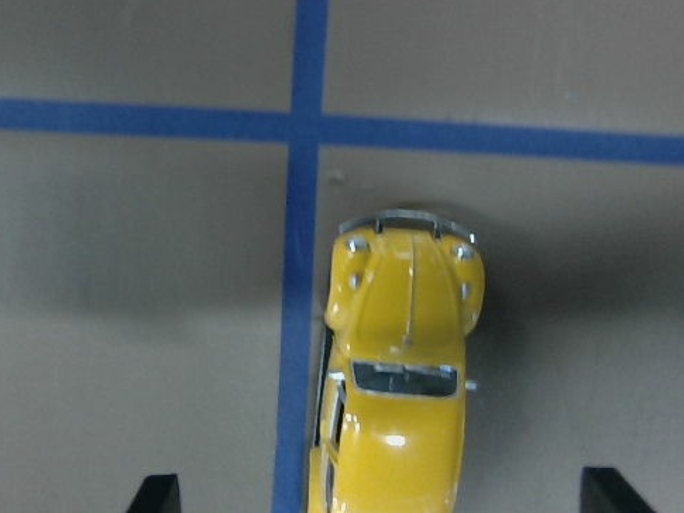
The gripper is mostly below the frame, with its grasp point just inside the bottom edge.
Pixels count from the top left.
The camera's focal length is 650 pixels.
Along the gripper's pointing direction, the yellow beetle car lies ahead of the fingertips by 3.9cm.
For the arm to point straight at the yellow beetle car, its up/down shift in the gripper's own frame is 4.8cm up.
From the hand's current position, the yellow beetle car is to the right.
